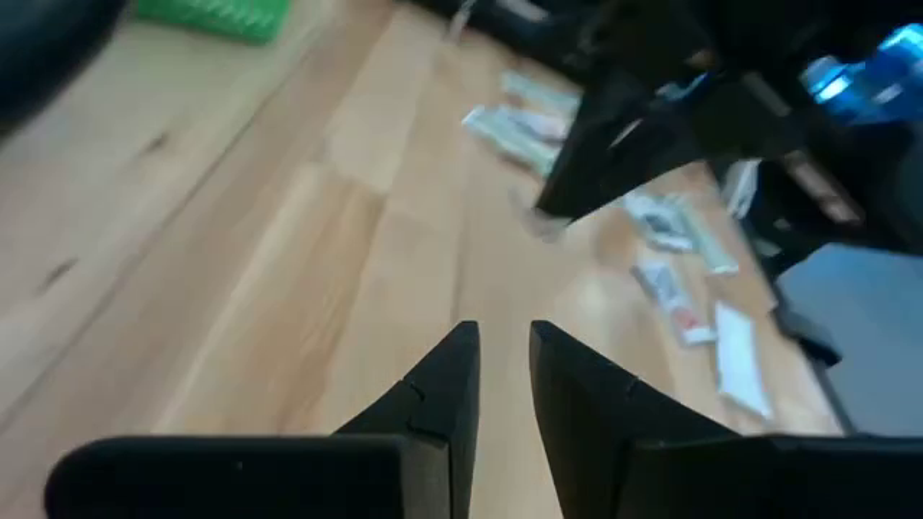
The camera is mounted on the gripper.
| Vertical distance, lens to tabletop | 0.16 metres. |
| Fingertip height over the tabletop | 0.08 metres. |
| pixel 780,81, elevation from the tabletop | 0.14 metres. |
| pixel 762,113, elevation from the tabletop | 0.13 metres. |
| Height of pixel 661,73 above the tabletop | 0.13 metres. |
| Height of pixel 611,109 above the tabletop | 0.11 metres. |
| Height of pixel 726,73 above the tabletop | 0.14 metres. |
